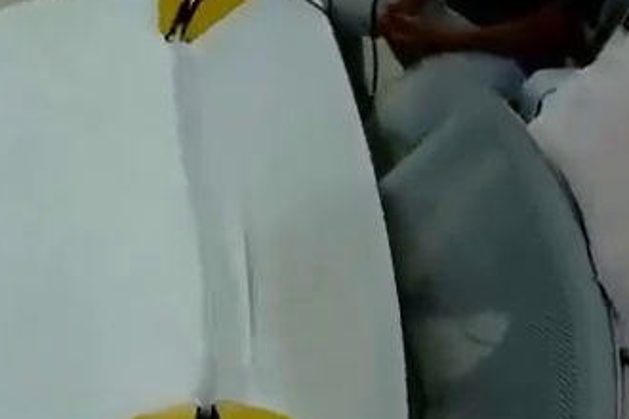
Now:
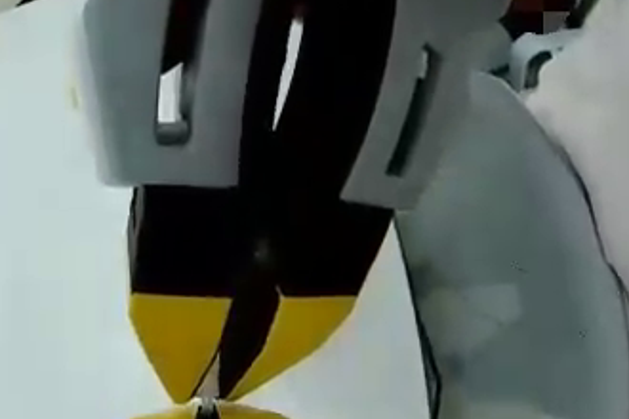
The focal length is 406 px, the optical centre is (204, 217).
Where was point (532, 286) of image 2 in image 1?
[522, 313]
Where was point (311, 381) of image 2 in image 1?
[299, 388]
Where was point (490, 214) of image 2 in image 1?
[486, 239]
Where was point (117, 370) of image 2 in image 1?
[103, 359]
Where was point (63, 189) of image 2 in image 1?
[69, 176]
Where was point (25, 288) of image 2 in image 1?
[20, 269]
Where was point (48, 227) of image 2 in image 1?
[50, 212]
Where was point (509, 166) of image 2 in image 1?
[508, 193]
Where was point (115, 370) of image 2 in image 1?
[101, 359]
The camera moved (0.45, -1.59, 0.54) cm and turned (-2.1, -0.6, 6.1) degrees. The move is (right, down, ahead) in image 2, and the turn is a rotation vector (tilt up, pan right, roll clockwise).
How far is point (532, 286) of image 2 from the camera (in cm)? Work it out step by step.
In image 1: (522, 313)
Lens distortion: too large to triangulate
Depth ≈ 26.1 cm
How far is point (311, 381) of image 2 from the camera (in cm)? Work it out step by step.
In image 1: (299, 388)
Lens distortion: too large to triangulate
Depth ≈ 33.2 cm
